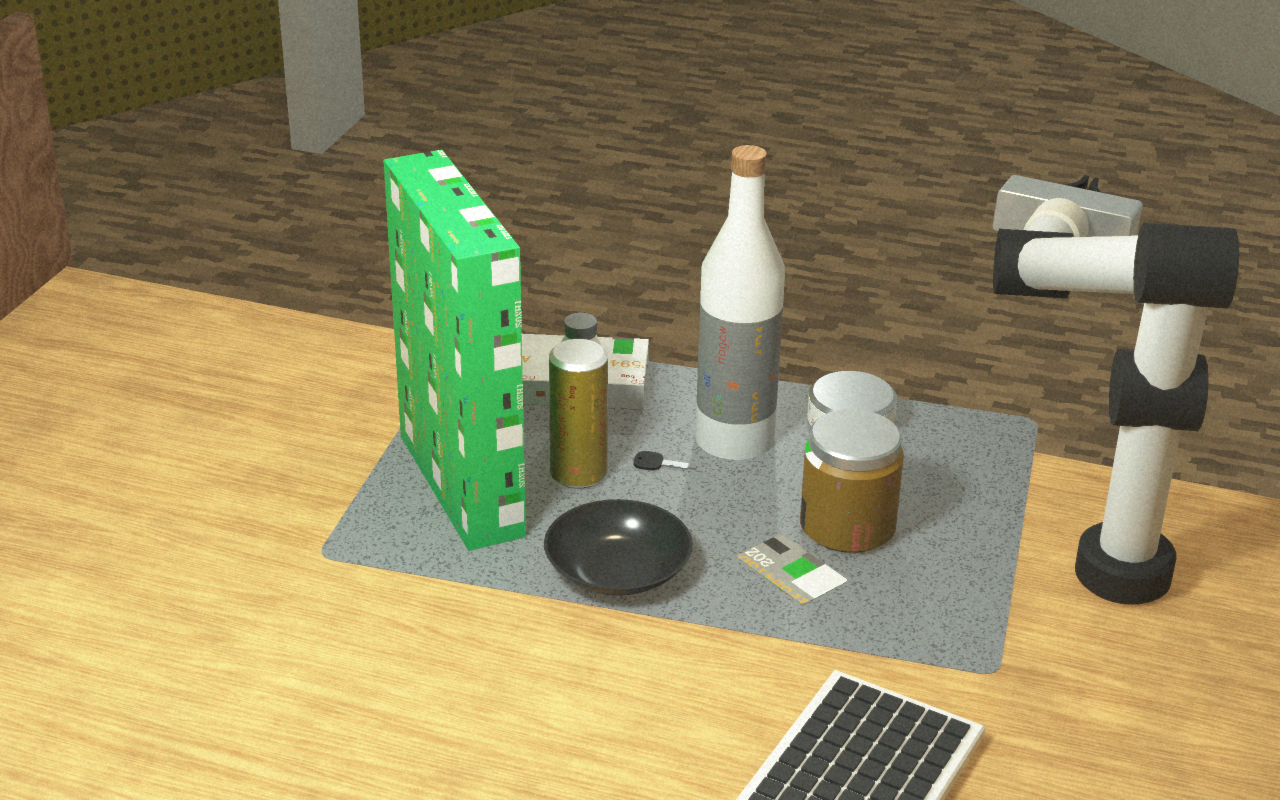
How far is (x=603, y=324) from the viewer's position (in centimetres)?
388.8

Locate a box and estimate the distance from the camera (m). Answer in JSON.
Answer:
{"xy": [458, 346], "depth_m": 1.610}

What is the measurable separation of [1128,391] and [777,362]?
14.21 inches

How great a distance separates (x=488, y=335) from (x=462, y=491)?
0.160 metres

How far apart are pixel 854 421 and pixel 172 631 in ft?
1.999

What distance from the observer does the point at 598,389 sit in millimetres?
1748

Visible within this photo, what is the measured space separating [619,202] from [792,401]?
244.9 cm

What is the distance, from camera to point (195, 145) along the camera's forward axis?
14.907 ft

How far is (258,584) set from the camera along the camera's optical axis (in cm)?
167.8

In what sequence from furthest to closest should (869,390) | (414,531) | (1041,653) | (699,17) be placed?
(699,17)
(869,390)
(414,531)
(1041,653)

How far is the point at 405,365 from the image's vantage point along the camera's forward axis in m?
1.792

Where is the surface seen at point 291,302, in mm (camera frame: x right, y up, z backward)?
(-702, 196, -3943)

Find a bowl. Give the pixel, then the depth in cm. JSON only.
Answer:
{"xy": [618, 546], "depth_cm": 172.3}

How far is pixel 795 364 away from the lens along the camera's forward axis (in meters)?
3.773

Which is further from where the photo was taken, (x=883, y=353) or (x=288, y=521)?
(x=883, y=353)

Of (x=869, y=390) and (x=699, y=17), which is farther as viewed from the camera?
(x=699, y=17)

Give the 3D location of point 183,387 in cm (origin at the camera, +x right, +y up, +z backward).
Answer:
(-45.2, 1.2, -193.9)

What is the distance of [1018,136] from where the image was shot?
15.266 ft

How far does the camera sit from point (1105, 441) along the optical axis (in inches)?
140.36
